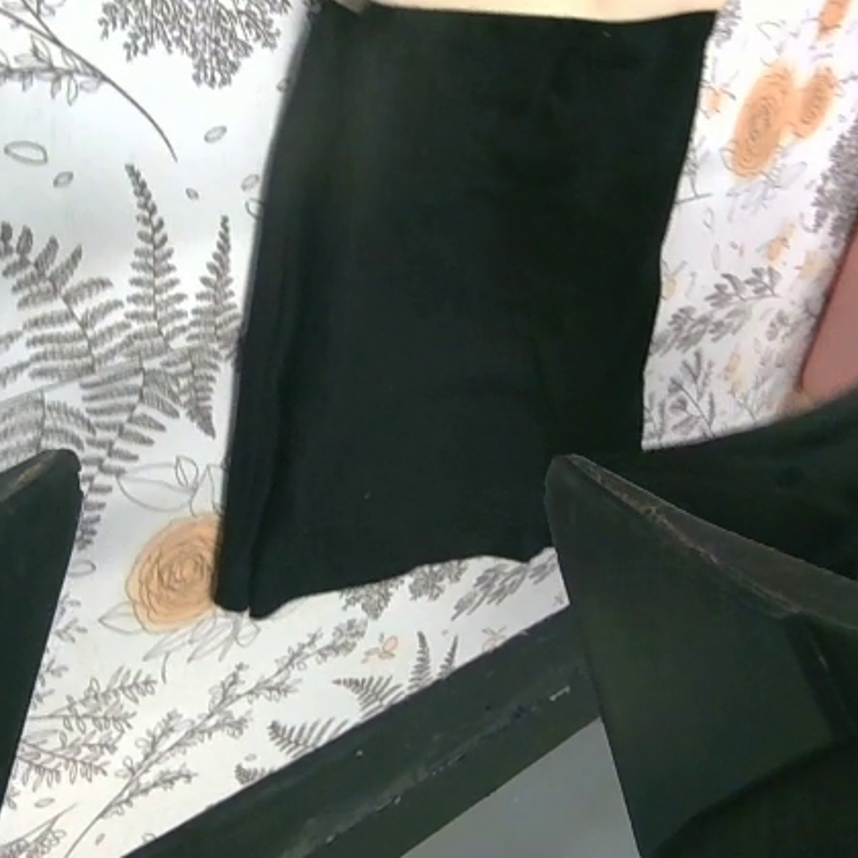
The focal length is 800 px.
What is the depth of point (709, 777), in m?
0.089
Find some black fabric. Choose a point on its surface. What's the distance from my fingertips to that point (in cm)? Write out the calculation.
Where the fingertips would meet: at (311, 472), depth ≈ 14.9 cm
Black fabric: at (479, 305), depth ≈ 25.5 cm
Ahead = object depth - fingertip depth = 25.5 - 14.9 = 10.6 cm
Right of the fingertips ≈ 5.2 cm
Down from the fingertips ≈ -4.0 cm
Straight-line distance = √(ahead² + right² + down²) = √(10.6² + 5.2² + (-4.0)²) = 12.5 cm
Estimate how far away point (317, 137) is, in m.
0.197
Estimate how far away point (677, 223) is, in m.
0.322
